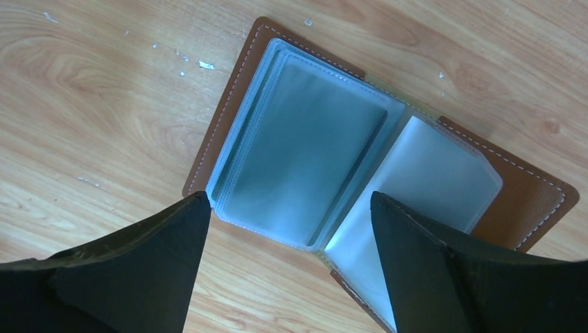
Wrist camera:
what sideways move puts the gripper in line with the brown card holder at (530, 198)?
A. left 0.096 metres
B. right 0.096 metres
B. right 0.096 metres
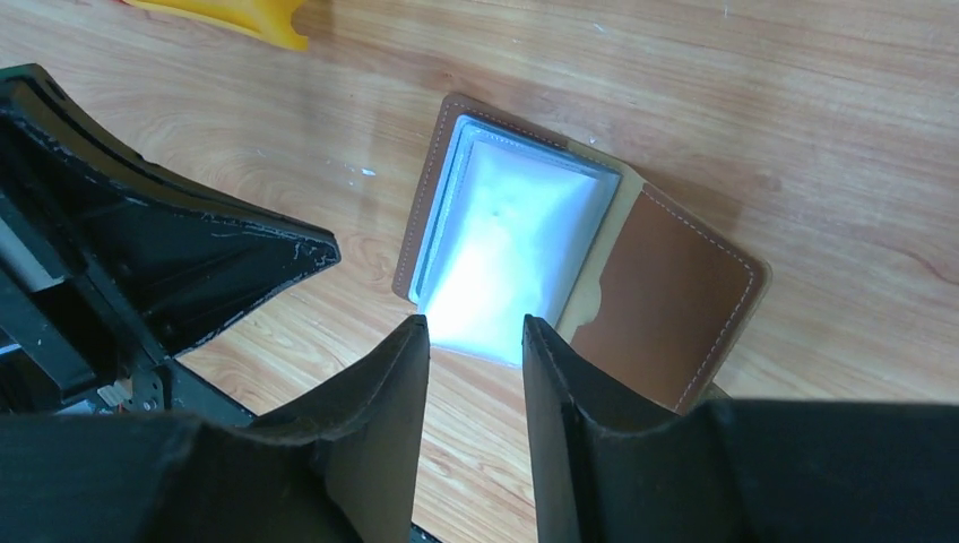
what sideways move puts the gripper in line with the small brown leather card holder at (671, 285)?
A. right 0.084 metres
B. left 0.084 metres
A. right 0.084 metres
